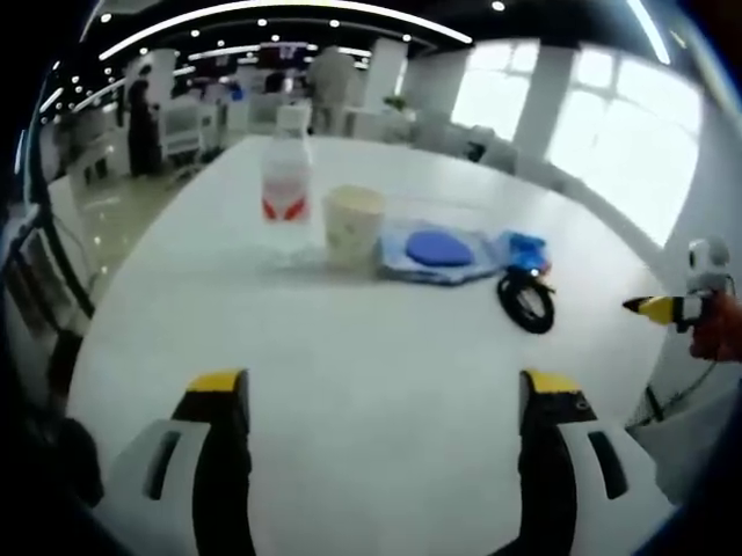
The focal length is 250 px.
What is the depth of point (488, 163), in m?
1.998
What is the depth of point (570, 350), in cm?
25.7
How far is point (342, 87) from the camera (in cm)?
196.9
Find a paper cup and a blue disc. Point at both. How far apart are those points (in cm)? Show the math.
Paper cup: pixel (354, 209), depth ≈ 24.1 cm
Blue disc: pixel (431, 248), depth ≈ 34.2 cm
Difference across the image ≈ 10.3 cm
Depth difference = 34.2 - 24.1 = 10.1 cm
Distance = √(difference across the image² + depth difference²) = √(10.3² + 10.1²) = 14.4 cm
